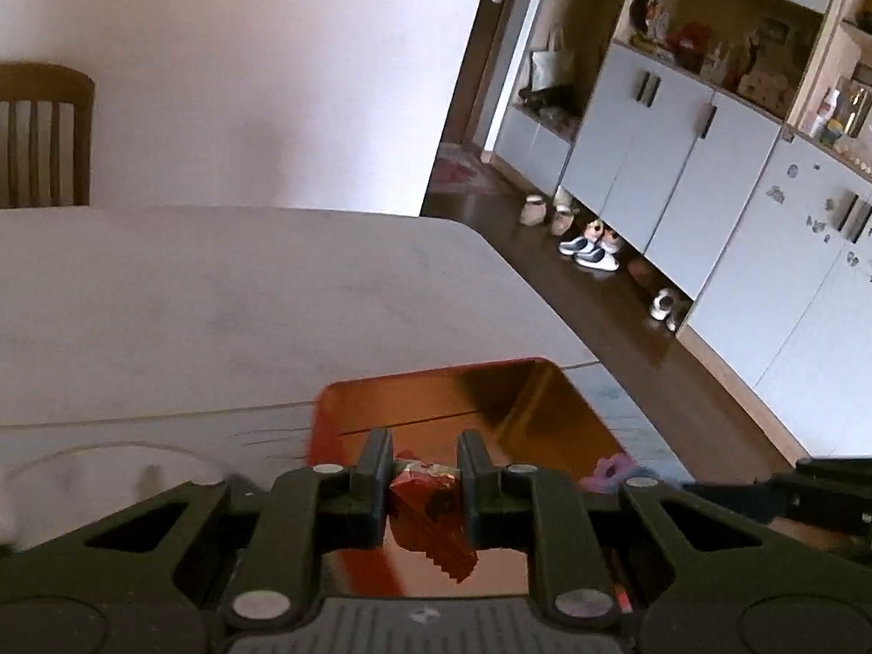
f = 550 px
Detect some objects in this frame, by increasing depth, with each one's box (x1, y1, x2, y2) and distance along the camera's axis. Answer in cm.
1. round plate: [10, 443, 225, 550]; 26.6 cm
2. orange storage box: [308, 359, 621, 597]; 42.0 cm
3. white cabinet: [688, 139, 871, 389]; 160.2 cm
4. white cabinet: [645, 93, 779, 298]; 177.4 cm
5. white cabinet: [600, 65, 713, 253]; 197.8 cm
6. white cabinet: [562, 44, 657, 215]; 236.1 cm
7. white shoe: [575, 246, 619, 272]; 242.6 cm
8. white shoe: [558, 220, 605, 256]; 247.7 cm
9. white cabinet: [494, 106, 571, 195]; 280.2 cm
10. white tote bag: [531, 26, 575, 90]; 281.4 cm

